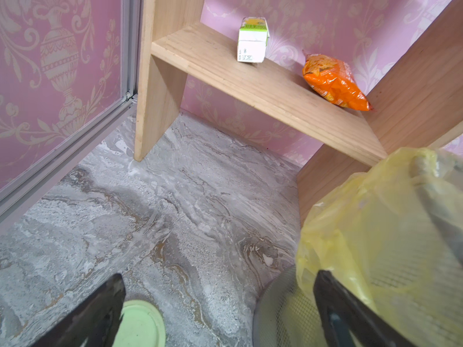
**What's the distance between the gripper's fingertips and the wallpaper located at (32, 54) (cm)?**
39.8 cm

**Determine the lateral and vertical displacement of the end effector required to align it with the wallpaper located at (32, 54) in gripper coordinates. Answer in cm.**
left: 27.8 cm / up: 10.1 cm

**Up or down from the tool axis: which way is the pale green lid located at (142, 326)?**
down

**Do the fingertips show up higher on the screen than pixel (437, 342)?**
yes

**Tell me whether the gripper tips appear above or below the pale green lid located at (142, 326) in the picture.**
above

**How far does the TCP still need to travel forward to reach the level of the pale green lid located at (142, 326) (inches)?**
2.8 in

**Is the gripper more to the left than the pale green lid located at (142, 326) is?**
no

